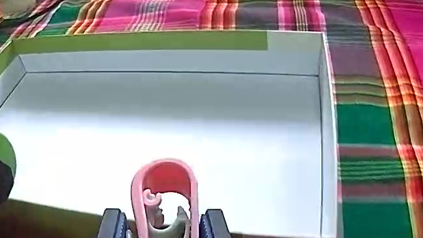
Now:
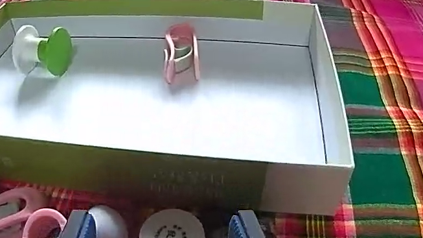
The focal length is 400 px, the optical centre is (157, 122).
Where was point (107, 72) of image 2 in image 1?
[109, 112]
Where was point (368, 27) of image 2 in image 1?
[386, 47]
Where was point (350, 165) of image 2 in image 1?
[331, 236]
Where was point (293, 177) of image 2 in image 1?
out of view
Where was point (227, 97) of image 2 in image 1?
[226, 140]
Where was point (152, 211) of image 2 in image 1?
out of view
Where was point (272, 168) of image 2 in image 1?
out of view
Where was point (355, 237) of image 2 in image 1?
out of view
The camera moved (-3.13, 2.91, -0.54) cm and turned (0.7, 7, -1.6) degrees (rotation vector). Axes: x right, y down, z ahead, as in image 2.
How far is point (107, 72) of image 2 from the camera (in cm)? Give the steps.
In image 1: (109, 112)
Lens distortion: small
Corrected for the turn = (109, 112) rotated by (-0.7, -7, 1.6) degrees = (59, 115)
Disparity in x = 59 - 107 = -48 px
Pixels from centre = 59 - 157 = -98 px
Depth = (focal length × move right - pixels from centre × move ahead) / disparity = (400 × (-3.13) - (-98) × (-0.54)) / (-48) = (-1252 - 52.92) / (-48) = -1304.92 / (-48) = 27.2 cm
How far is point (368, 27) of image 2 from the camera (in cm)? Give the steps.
In image 1: (386, 47)
Lens distortion: too large to triangulate
Depth ≈ 29.4 cm
